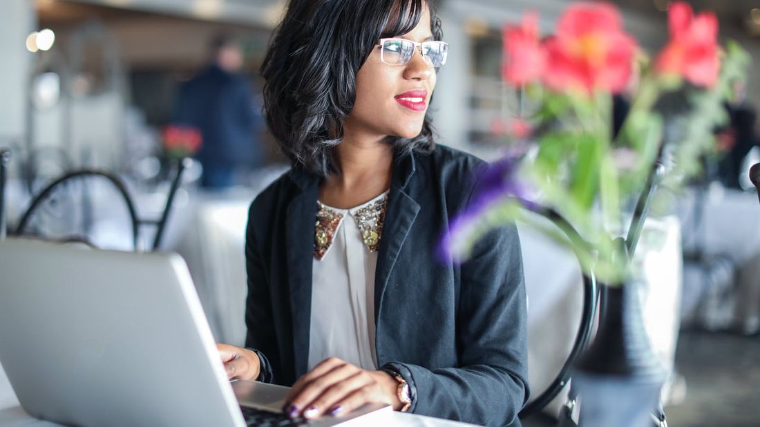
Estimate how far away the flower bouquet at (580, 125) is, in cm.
56.7
